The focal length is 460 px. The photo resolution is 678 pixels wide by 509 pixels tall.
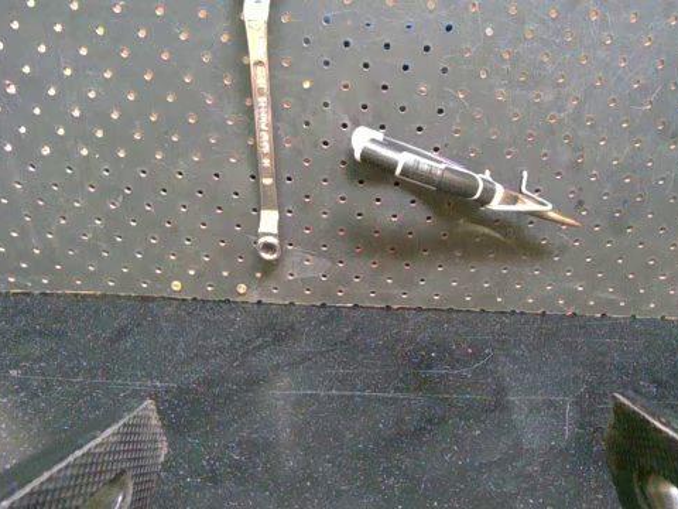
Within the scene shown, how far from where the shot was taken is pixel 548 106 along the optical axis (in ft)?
0.993

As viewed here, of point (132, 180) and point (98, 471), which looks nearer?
point (98, 471)

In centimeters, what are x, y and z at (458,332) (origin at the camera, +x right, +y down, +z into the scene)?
(9.6, 6.3, 35.9)

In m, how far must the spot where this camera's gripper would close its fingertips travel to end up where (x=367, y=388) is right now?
0.220

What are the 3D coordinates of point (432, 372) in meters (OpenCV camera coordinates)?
(0.068, 0.084, 0.322)

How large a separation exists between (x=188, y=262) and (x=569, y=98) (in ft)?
1.008

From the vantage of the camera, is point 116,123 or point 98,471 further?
point 116,123

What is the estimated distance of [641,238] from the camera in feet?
1.121

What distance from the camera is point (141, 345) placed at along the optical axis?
341mm

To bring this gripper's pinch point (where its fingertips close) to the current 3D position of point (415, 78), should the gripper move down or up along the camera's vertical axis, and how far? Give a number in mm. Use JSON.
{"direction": "up", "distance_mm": 153}

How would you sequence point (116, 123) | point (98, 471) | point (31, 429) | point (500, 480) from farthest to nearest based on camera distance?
point (116, 123) → point (31, 429) → point (500, 480) → point (98, 471)

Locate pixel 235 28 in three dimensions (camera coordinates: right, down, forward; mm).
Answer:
(-65, -144, 296)

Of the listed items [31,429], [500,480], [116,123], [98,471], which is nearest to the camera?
[98,471]

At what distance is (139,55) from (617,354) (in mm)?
406

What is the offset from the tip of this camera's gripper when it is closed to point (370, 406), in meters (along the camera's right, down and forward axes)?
(0.014, 0.062, 0.198)

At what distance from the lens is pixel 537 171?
1.062ft

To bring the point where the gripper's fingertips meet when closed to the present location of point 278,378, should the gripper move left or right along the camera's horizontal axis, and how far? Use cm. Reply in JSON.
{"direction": "left", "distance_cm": 4.8}

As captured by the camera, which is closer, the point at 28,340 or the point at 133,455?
the point at 133,455

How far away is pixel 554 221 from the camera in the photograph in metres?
0.318

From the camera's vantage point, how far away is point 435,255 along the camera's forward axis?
36.1 centimetres

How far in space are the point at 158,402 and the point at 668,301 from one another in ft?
1.321

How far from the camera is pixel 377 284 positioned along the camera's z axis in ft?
1.232

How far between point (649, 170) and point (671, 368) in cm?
15.1

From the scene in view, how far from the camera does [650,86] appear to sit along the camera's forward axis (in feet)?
0.957

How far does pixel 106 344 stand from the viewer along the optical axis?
0.342 meters

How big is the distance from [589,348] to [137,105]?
0.378 metres

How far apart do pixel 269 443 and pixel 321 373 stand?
62 millimetres
